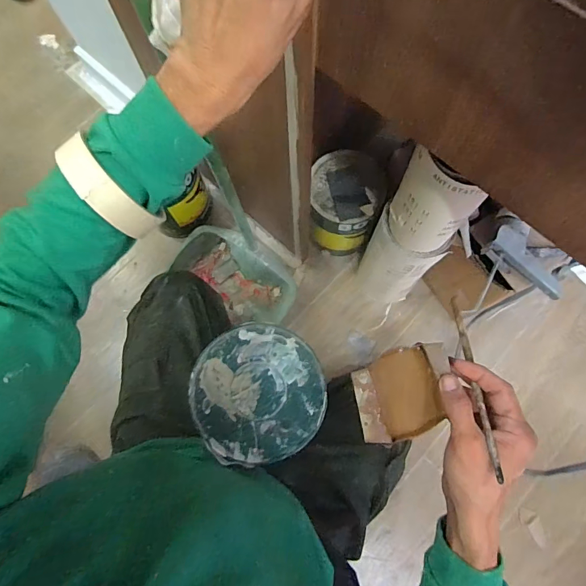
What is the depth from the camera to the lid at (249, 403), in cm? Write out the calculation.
Opposite edges: (257, 322), (257, 466)
Real span across the line of sight ≈ 18.2 cm
Span in pixels = 466 − 322 = 144 px
Focal length ≈ 400 px
Distance from the camera = focal length × real span ÷ span in pixels = 400 × 18.2 ÷ 144 = 50.6 cm
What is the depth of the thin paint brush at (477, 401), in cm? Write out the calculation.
Opposite edges: (452, 299), (499, 484)
Real span across the line of sight ≈ 18.5 cm
Span in pixels = √((499 − 452)² + (484 − 299)²) = 191 px
Distance from the camera = focal length × real span ÷ span in pixels = 400 × 18.5 ÷ 191 = 38.7 cm
